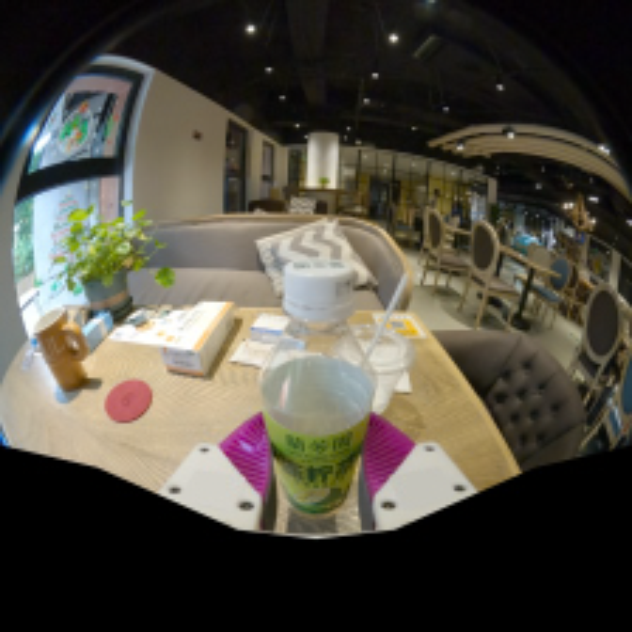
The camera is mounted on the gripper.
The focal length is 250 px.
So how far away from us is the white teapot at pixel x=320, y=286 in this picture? Around 3.2in
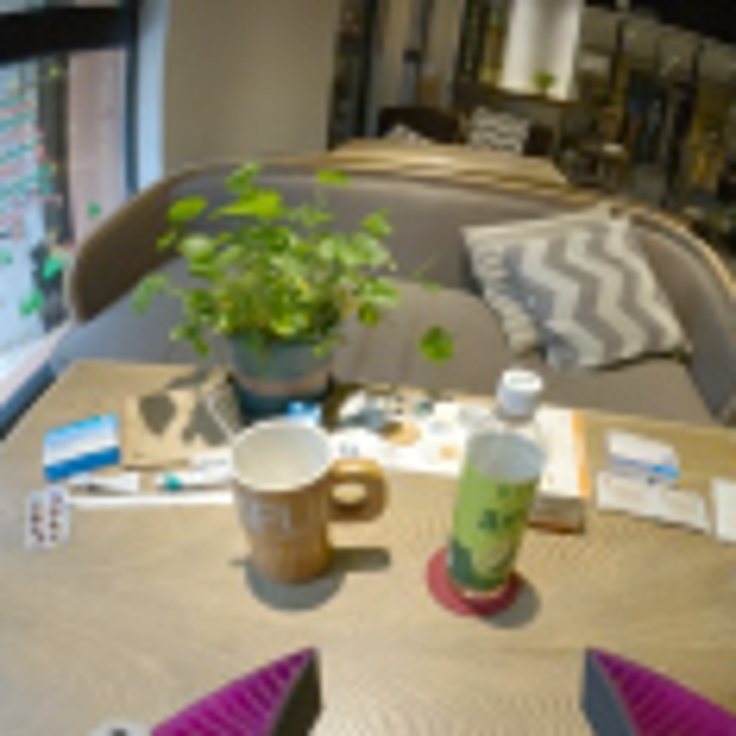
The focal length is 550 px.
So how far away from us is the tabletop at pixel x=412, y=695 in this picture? Around 14.9in
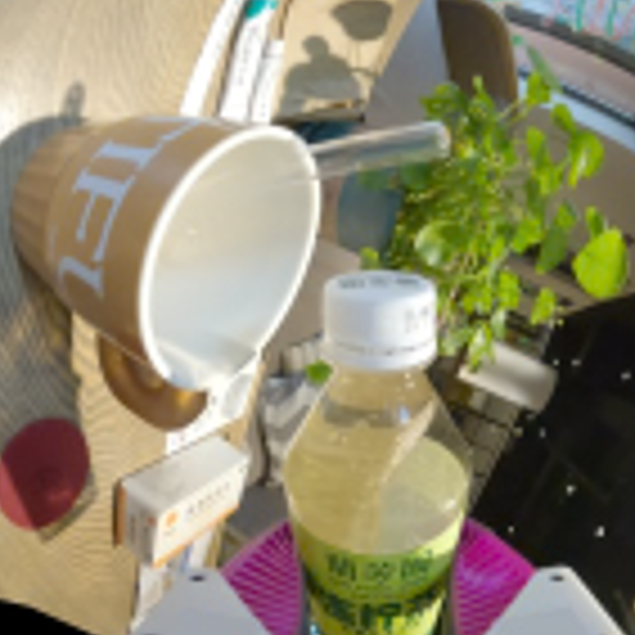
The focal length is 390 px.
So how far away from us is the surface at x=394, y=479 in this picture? Around 3.4in
